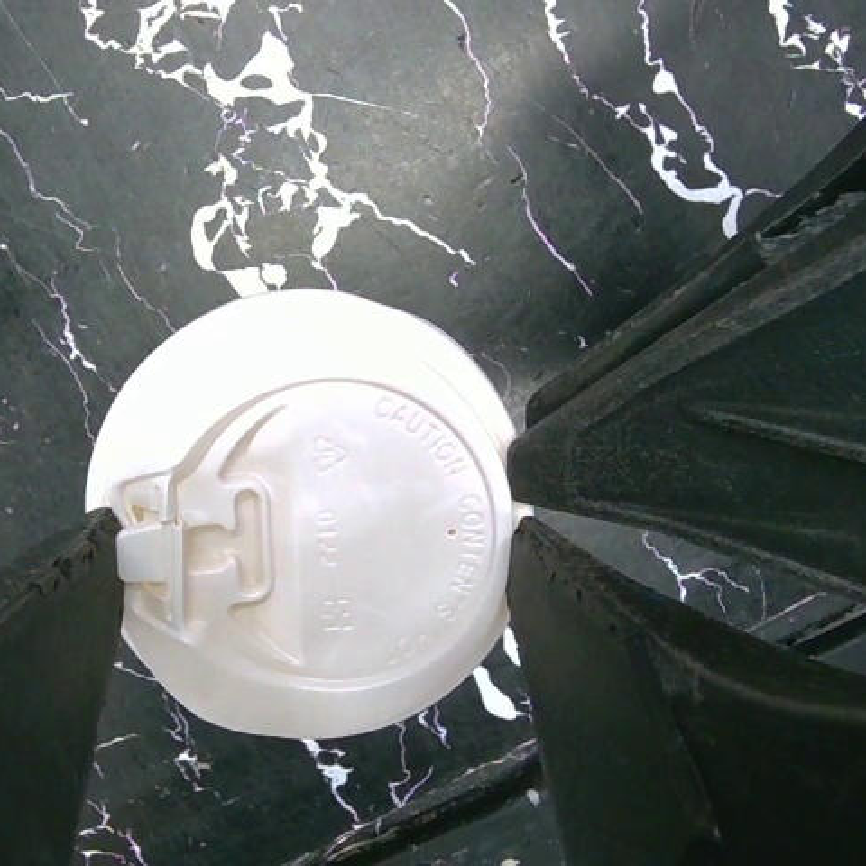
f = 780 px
The white lid near column 296, row 473 sideways from the fingers: how far? Measure in cm. -> Left by 0.3cm
how far is the white lid near column 296, row 473 in front of gripper along the direction its pointing
Measure in cm. -> Approx. 0.5cm
